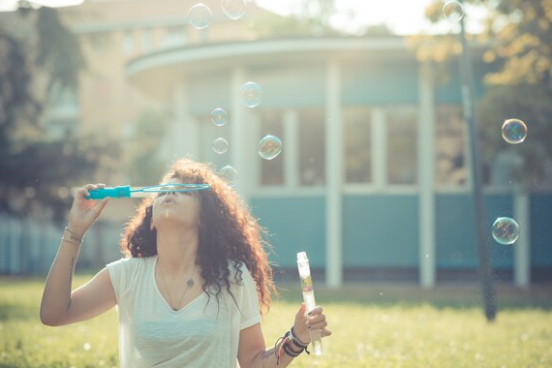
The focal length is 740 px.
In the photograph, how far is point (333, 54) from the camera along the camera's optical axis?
12.5m

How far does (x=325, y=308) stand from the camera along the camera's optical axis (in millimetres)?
9617

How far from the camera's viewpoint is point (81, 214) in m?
3.12

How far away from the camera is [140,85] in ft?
49.5

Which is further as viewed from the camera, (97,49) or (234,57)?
(97,49)

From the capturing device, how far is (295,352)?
299 centimetres

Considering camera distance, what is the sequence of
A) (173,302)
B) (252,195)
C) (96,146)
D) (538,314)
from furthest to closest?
(96,146), (252,195), (538,314), (173,302)

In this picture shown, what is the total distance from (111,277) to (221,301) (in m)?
0.49

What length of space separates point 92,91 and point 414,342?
1298 inches

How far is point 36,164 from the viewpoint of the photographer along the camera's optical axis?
1575 cm

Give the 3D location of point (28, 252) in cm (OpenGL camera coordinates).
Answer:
(-644, -178, -1920)

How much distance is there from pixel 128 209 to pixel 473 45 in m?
17.7

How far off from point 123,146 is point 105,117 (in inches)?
828

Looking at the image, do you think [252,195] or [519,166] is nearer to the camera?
[519,166]

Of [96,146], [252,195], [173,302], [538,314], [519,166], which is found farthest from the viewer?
[96,146]

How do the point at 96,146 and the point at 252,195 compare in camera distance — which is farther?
the point at 96,146

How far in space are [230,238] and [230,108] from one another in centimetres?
1030

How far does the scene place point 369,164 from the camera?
13351 millimetres

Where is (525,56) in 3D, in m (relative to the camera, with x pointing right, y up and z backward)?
(3.45, 1.76, -10.21)

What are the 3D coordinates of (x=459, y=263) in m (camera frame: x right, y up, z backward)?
(3.25, -1.41, -13.04)

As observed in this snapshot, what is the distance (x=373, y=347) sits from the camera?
21.3ft

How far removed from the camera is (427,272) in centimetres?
1269

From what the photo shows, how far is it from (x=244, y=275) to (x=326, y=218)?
9791 mm
